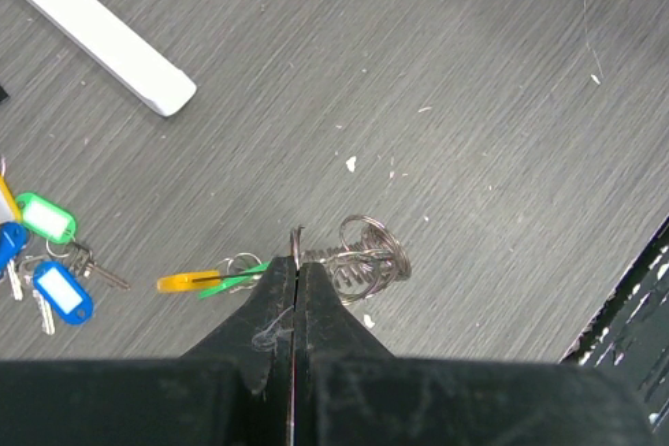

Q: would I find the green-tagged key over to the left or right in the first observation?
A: left
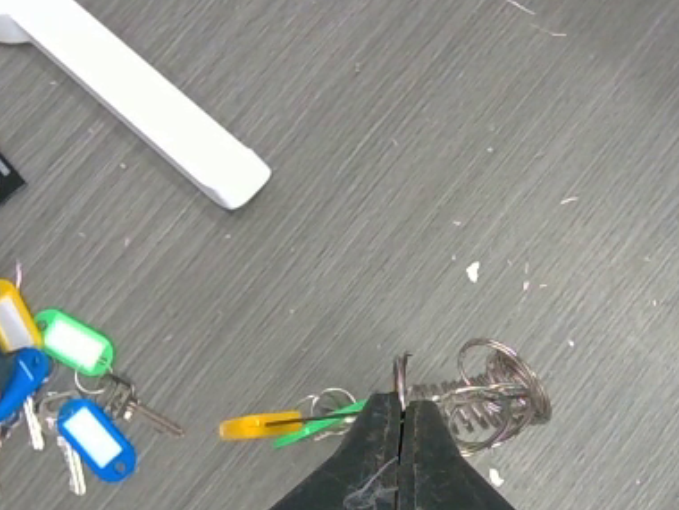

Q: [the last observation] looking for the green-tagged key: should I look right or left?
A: left
